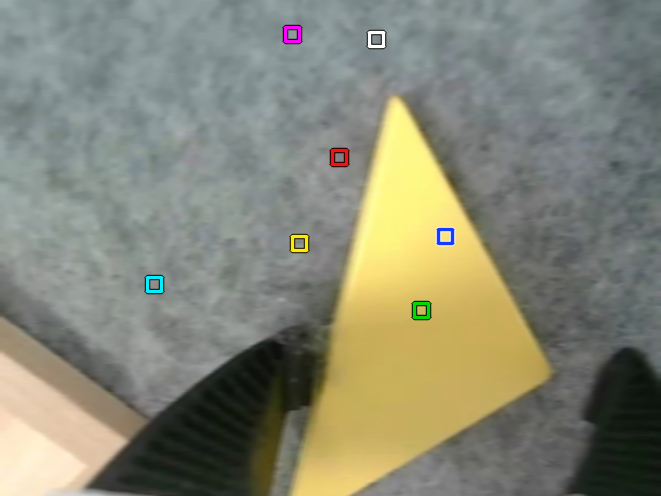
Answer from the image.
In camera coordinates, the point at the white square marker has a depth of 10 centimetres.
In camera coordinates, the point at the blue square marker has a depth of 11 centimetres.
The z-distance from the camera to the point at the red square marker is 11 centimetres.
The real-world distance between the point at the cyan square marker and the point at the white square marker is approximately 7 centimetres.
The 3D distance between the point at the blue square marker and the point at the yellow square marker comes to 3 centimetres.
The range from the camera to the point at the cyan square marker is 11 centimetres.
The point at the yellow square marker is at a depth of 11 centimetres.
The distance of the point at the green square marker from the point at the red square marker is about 4 centimetres.
